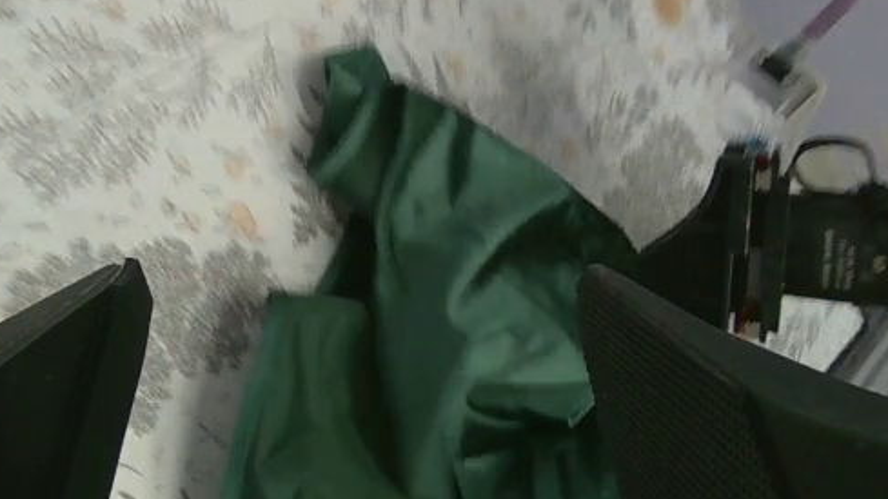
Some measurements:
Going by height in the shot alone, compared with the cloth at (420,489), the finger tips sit higher.
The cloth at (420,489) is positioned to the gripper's right.
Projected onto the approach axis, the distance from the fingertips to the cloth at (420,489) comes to 4.7 centimeters.
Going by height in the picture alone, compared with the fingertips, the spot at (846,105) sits higher.
